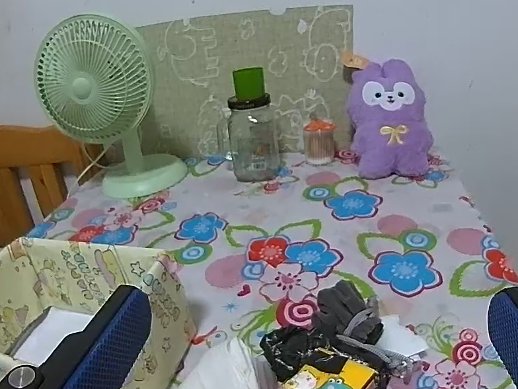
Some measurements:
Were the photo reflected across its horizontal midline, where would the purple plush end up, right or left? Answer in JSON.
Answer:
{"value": "right"}
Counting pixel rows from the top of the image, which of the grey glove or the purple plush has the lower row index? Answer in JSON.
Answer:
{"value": "the purple plush"}
